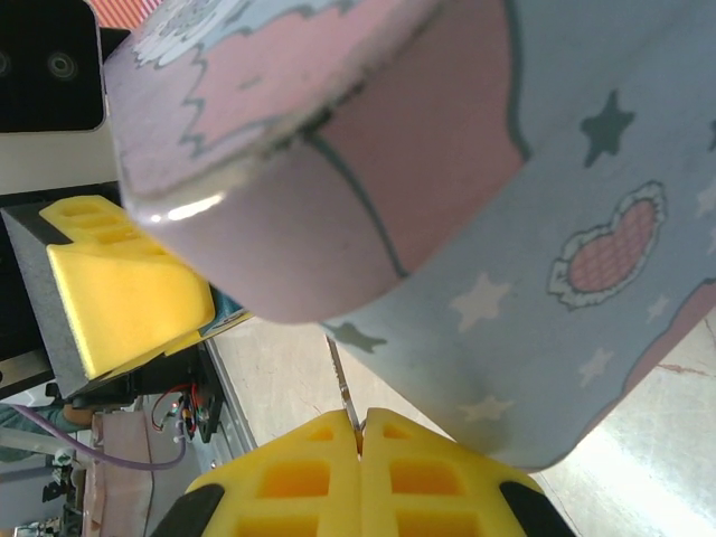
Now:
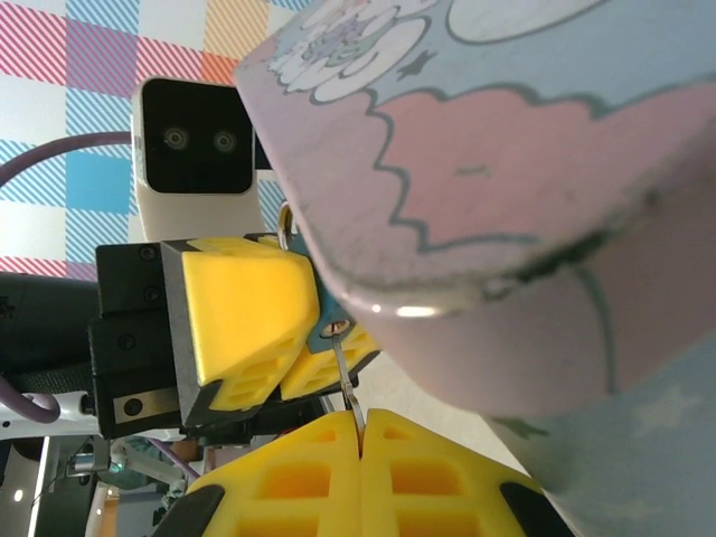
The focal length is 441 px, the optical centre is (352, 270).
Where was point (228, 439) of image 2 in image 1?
[110, 398]
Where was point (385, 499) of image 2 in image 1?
on the gripper
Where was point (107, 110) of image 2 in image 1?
out of view
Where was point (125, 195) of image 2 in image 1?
out of view
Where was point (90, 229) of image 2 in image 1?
out of view
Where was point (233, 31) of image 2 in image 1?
out of view
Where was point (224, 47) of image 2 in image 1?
out of view
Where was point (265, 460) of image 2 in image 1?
on the gripper
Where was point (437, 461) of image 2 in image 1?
on the gripper
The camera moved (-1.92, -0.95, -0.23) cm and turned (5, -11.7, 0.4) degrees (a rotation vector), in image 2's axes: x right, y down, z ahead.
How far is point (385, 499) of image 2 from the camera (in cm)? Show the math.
In image 1: it moves with the camera, so can't triangulate
Depth ≈ 6.0 cm
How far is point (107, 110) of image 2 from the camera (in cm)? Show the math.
In image 1: out of view, so can't triangulate
Depth ≈ 63.6 cm
